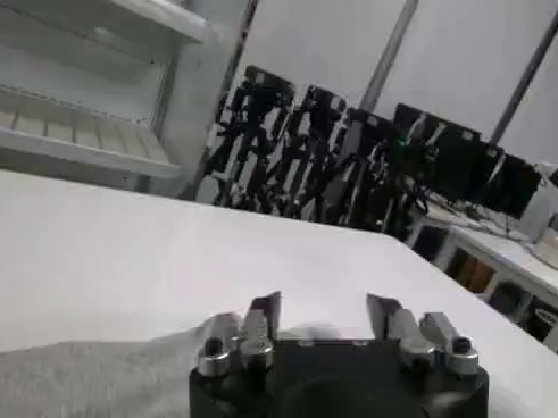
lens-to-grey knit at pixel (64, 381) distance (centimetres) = 26.6
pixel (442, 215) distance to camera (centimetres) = 179.5
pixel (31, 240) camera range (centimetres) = 40.1
